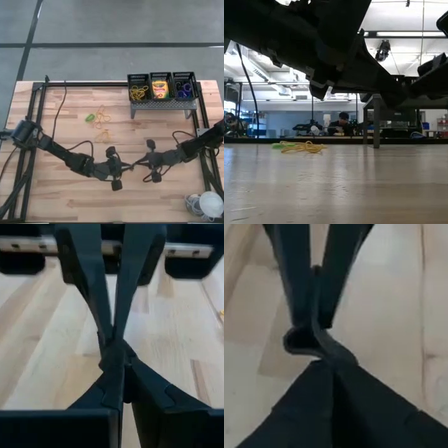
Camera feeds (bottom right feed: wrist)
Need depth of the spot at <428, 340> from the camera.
24.3 centimetres

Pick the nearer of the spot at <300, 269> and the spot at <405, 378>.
the spot at <300, 269>

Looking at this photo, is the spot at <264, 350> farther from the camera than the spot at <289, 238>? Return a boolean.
true

